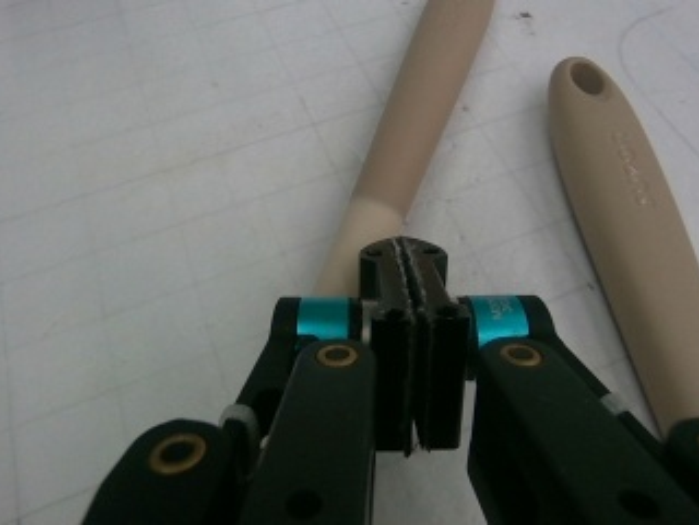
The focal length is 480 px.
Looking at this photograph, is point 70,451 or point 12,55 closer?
point 70,451

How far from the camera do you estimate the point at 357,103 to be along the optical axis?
0.151 m

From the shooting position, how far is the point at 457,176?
0.138 m

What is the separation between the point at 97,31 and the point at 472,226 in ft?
0.490

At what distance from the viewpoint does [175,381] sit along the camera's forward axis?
0.112 m

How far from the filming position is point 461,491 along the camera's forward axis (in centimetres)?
10.0

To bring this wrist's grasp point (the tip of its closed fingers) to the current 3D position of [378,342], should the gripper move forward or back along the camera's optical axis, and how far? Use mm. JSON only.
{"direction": "back", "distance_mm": 41}

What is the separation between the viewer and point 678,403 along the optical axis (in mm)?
98

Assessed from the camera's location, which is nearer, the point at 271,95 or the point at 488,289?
the point at 488,289

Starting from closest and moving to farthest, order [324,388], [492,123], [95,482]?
[324,388]
[95,482]
[492,123]

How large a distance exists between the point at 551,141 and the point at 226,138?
9.9 centimetres

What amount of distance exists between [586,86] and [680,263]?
0.060 m

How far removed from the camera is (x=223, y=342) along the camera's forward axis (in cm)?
11.6

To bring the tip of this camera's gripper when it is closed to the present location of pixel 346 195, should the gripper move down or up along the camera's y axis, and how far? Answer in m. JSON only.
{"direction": "up", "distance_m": 0.025}

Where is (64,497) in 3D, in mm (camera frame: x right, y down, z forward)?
(-61, 50, 101)

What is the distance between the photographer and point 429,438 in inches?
2.87

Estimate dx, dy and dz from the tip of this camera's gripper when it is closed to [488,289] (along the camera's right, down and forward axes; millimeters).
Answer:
(26, 1, 9)

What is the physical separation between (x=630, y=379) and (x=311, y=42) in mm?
141

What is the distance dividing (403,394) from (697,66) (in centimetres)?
16.3

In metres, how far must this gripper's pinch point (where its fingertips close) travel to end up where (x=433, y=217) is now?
0.030

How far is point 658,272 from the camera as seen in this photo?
105mm

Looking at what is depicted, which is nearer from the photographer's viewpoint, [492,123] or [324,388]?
[324,388]

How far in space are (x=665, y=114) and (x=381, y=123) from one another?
0.303 ft

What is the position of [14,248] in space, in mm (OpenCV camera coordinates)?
(-91, -4, 129)

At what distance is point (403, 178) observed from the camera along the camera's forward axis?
11.4cm

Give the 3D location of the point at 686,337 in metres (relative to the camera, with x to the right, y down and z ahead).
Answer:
(0.070, 0.016, 0.098)

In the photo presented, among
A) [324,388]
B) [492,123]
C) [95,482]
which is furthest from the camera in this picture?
[492,123]
